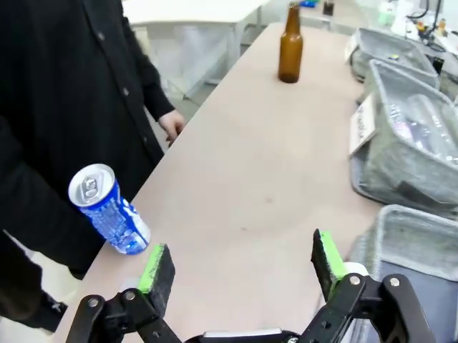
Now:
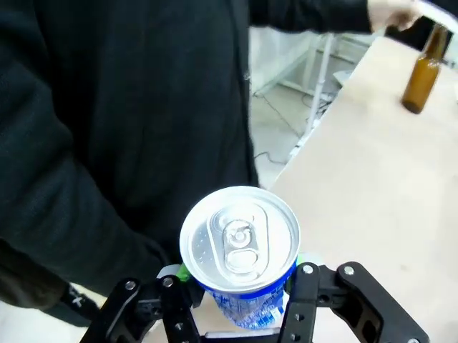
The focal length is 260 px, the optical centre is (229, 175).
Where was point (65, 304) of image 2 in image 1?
[46, 309]
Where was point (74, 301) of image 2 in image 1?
[53, 306]
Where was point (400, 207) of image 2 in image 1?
[265, 157]
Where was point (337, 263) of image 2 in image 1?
[208, 204]
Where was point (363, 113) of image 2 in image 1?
[238, 94]
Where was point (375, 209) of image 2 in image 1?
[241, 163]
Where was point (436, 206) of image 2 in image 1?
[303, 151]
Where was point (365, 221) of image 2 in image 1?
[231, 172]
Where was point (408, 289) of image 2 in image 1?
[275, 215]
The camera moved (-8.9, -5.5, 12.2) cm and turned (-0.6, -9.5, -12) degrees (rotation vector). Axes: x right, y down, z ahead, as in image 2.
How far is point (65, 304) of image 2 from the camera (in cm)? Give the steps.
In image 1: (46, 309)
Lens distortion: too large to triangulate
Depth by eye ≈ 54.0 cm
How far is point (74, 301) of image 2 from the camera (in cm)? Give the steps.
In image 1: (53, 306)
Lens distortion: too large to triangulate
Depth by eye ≈ 58.9 cm
